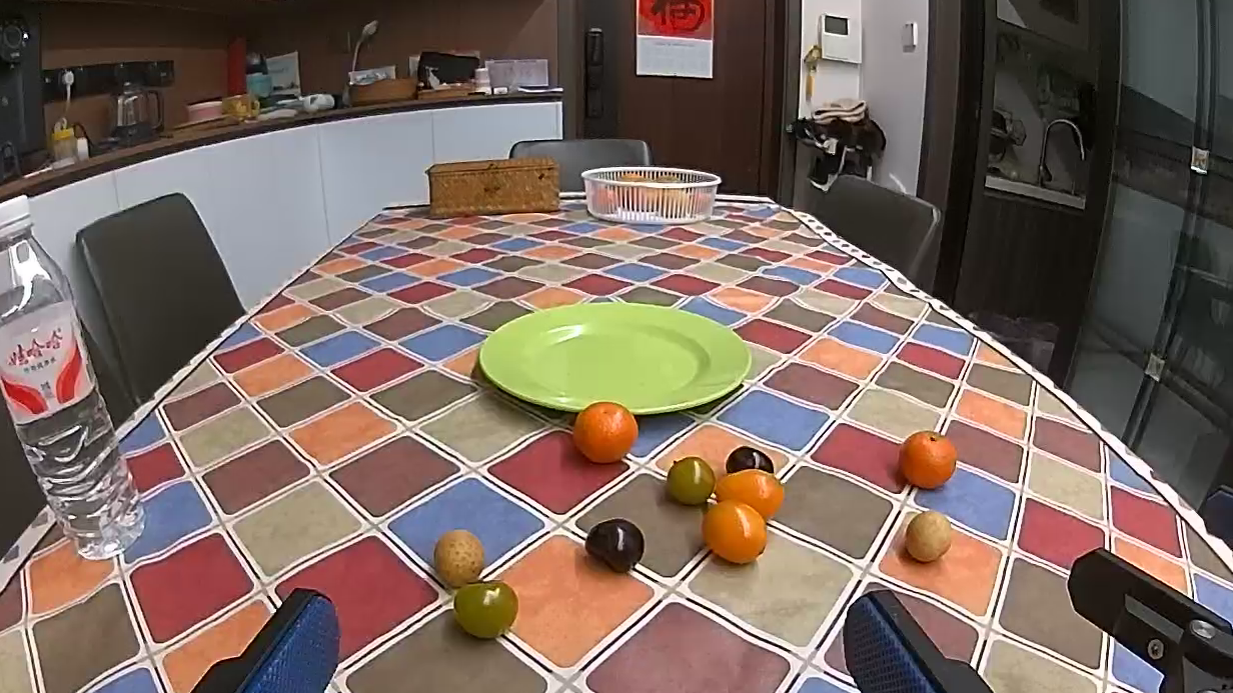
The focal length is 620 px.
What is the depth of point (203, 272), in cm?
109.9
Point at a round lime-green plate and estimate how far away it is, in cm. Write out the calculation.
Position in the image: (573, 356)
Opposite edges: (480, 353), (750, 361)
Span in the image = √((750 − 480)² + (361 − 353)²) = 270 px
Physical span ≈ 22.2 cm
Distance from the camera = focal length × physical span / span in the image = 620 × 22.2 / 270 = 51.0 cm
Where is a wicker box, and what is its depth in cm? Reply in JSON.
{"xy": [478, 184], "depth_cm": 112.0}
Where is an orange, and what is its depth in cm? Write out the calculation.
Position in the image: (600, 432)
Opposite edges: (572, 432), (638, 432)
Span in the image = 638 − 572 = 66 px
Physical span ≈ 4.1 cm
Distance from the camera = focal length × physical span / span in the image = 620 × 4.1 / 66 = 38.5 cm
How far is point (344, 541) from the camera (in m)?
0.328
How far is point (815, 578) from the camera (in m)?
0.302
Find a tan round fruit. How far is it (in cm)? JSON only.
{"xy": [929, 536], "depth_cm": 29.9}
